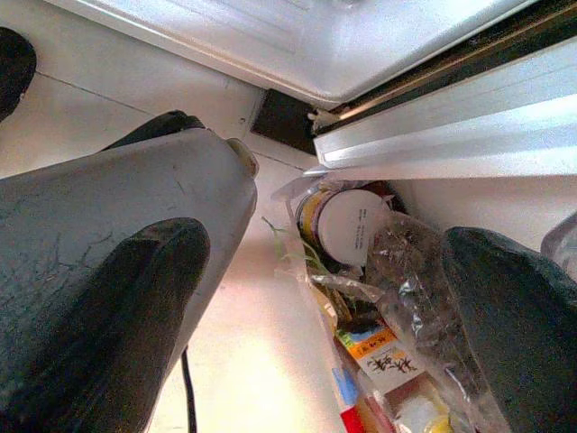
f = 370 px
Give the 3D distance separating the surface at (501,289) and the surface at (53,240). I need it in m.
About 0.102m.
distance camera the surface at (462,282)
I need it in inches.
About 3.6in.
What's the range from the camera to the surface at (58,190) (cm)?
Depth: 10.2cm.
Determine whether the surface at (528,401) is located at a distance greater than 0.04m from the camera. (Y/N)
Y
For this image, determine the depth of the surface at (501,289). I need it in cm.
7.6cm from the camera.
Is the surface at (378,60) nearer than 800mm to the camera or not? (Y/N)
Y
